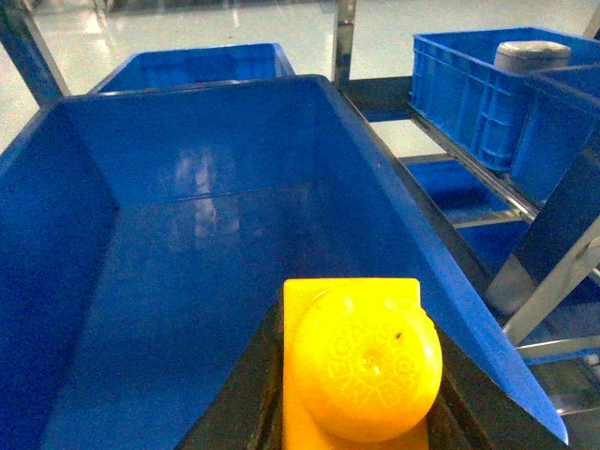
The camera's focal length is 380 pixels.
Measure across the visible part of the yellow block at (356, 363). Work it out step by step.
Actual size ≈ 3.1 cm
Endpoints: (283, 363), (442, 363)
Size in the image = 442 − 283 = 159 px
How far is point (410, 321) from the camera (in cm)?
6.9
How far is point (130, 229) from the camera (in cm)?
54.1
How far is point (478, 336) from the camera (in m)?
0.20
